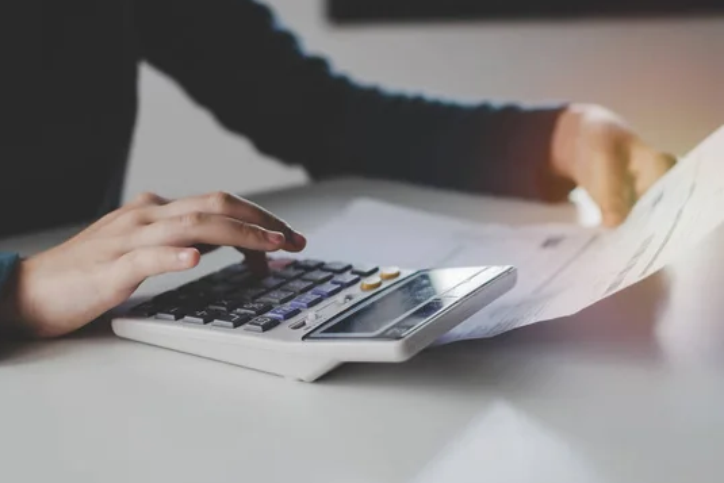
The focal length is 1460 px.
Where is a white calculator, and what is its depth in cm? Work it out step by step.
Position in the image: (313, 314)
Endpoints: (112, 328), (513, 284)
Size in the image = sqrt((513 - 112)**2 + (328 - 284)**2) = 403 px
True size ~ 19.6 cm
Distance from the camera = focal length * true size / size in the image = 1460 * 19.6 / 403 = 71.0 cm
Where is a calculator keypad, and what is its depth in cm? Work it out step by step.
Position in the image: (253, 294)
Endpoints: (131, 313), (378, 269)
Size in the image = sqrt((378 - 131)**2 + (313 - 269)**2) = 251 px
True size ~ 12.8 cm
Distance from the camera = focal length * true size / size in the image = 1460 * 12.8 / 251 = 74.5 cm
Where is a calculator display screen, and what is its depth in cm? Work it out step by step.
Position in the image: (391, 310)
Endpoints: (307, 337), (449, 286)
Size in the image = sqrt((449 - 307)**2 + (337 - 286)**2) = 151 px
True size ~ 7.2 cm
Distance from the camera = focal length * true size / size in the image = 1460 * 7.2 / 151 = 69.6 cm
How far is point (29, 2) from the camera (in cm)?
111.6
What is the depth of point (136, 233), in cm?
75.0
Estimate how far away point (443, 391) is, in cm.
66.8
